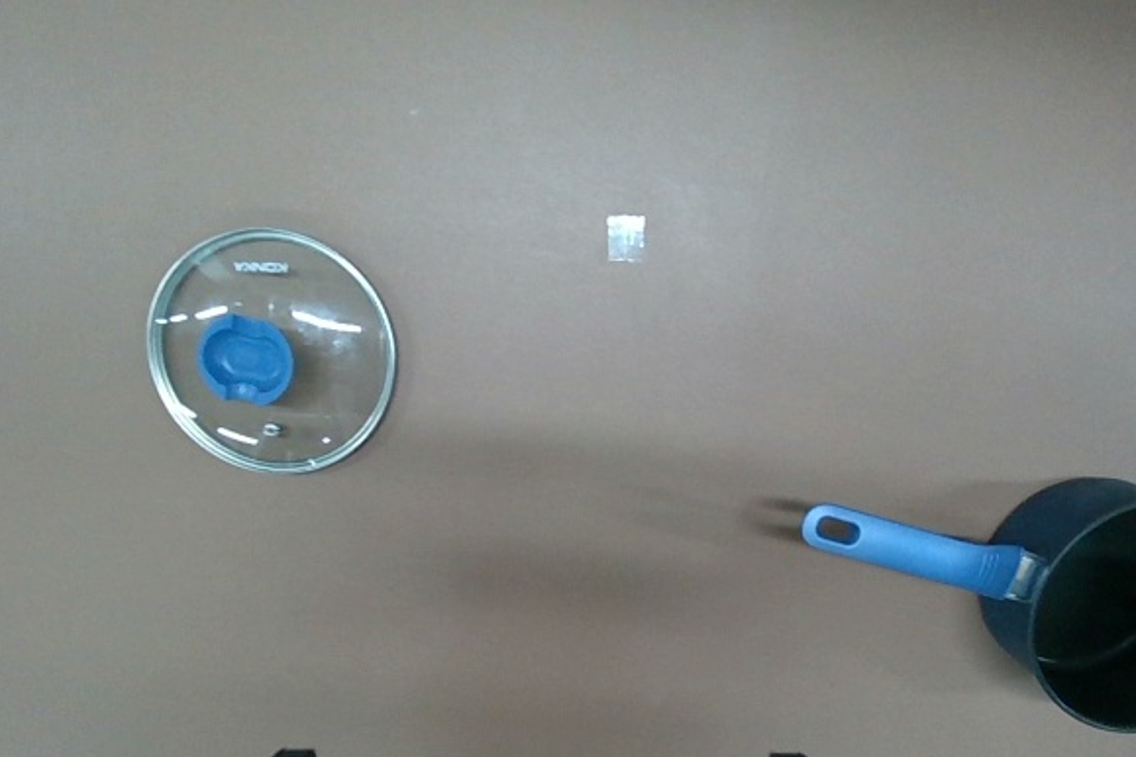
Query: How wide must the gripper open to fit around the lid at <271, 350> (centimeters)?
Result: About 17.4 cm.
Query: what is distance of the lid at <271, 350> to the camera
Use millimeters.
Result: About 488 mm.
